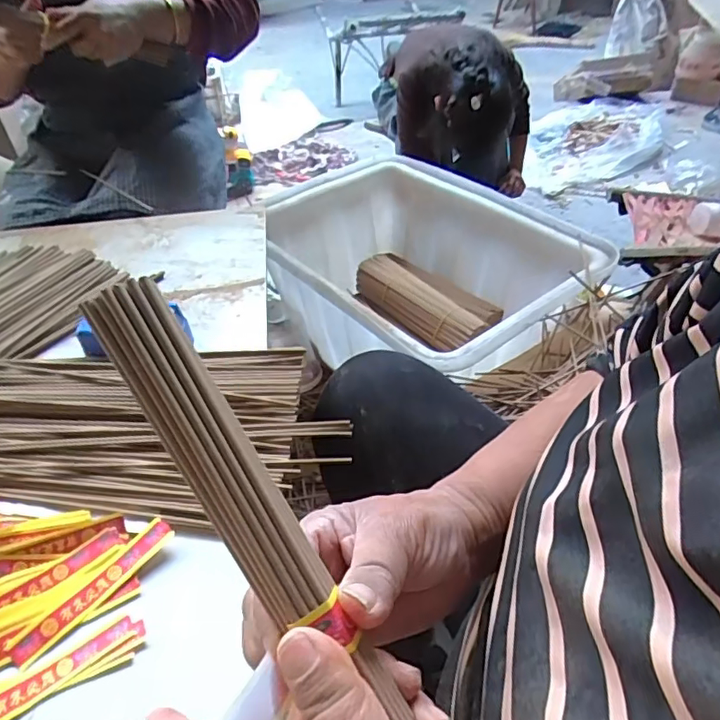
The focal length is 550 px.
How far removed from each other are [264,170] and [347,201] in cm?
72.7

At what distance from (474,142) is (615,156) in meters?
0.758

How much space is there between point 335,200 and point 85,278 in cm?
56.4

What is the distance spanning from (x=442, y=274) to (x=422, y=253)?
0.196 ft

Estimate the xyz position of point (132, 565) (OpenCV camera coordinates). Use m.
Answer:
(-0.166, 0.150, 0.405)

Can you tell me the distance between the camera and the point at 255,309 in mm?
646

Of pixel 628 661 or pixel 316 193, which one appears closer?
pixel 628 661

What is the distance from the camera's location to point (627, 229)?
4.820 ft

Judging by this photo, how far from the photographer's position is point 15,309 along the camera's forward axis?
623mm

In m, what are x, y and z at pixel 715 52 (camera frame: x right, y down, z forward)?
(1.369, -1.186, 2.137)

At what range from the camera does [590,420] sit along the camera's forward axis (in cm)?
26.2

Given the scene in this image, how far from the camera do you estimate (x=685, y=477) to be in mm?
176

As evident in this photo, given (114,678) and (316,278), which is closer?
(114,678)

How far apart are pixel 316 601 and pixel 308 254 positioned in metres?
1.002

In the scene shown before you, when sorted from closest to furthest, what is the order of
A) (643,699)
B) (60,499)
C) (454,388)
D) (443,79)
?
1. (643,699)
2. (60,499)
3. (454,388)
4. (443,79)

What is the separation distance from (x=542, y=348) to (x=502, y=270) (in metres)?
0.237

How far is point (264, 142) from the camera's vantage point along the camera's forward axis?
209.3 centimetres

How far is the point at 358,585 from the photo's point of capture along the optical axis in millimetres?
210

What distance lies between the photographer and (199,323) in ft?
2.043

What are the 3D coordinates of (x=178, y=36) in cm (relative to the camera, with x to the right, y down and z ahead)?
(-28.9, -51.5, 88.4)

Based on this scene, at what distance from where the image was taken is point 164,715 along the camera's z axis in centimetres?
21.8

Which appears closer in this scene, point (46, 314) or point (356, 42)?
point (46, 314)

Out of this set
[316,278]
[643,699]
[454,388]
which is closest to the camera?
[643,699]
